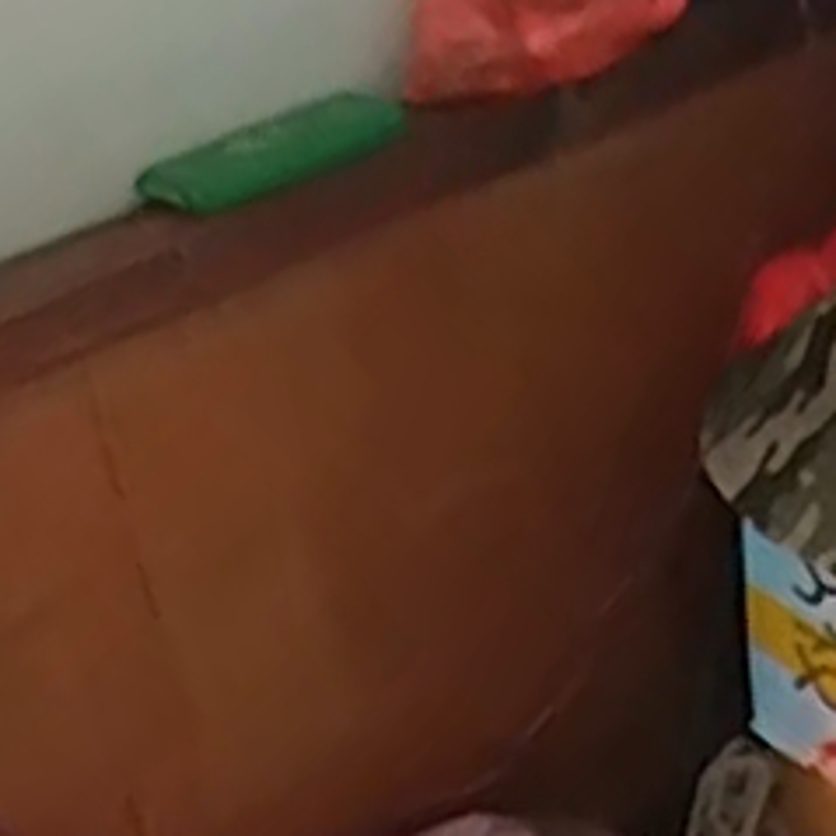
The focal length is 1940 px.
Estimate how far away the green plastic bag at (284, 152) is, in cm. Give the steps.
Edge pixels: (147, 204), (400, 102)
Actual size ~ 14.6 cm
Size in the image = sqrt((400 - 147)**2 + (204 - 102)**2) = 273 px
Depth = focal length * actual size / size in the image = 1940 * 14.6 / 273 = 103.8 cm
